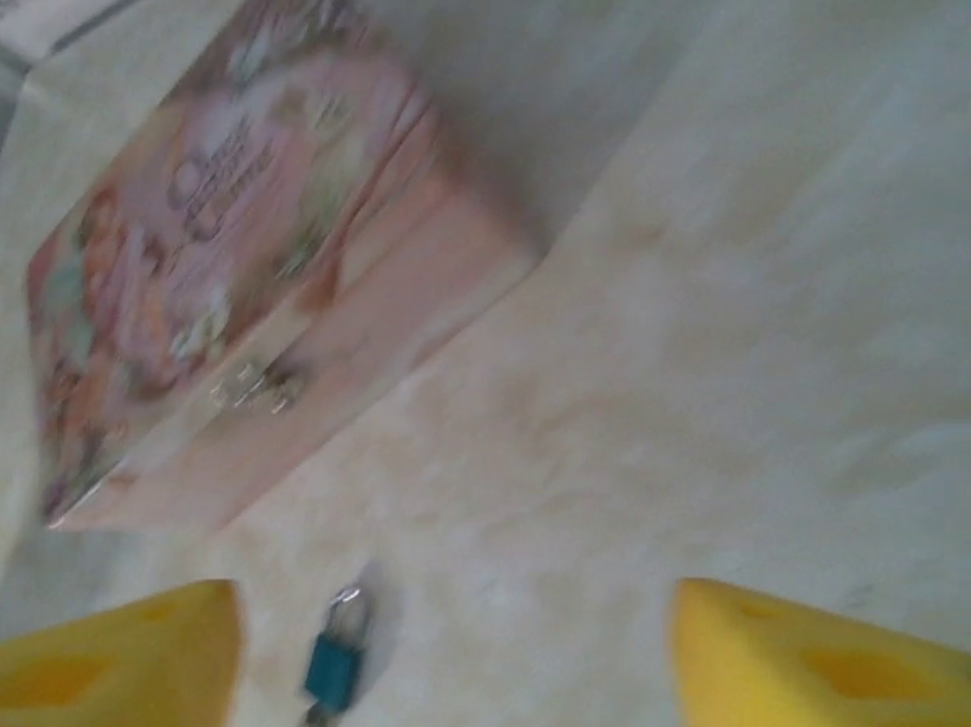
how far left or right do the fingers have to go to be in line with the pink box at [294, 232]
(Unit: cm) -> Left 5.9 cm
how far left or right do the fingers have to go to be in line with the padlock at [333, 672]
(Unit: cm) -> Left 5.0 cm
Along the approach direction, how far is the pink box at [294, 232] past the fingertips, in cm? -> Approx. 16.9 cm
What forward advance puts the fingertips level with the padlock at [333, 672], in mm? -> Approx. 117 mm
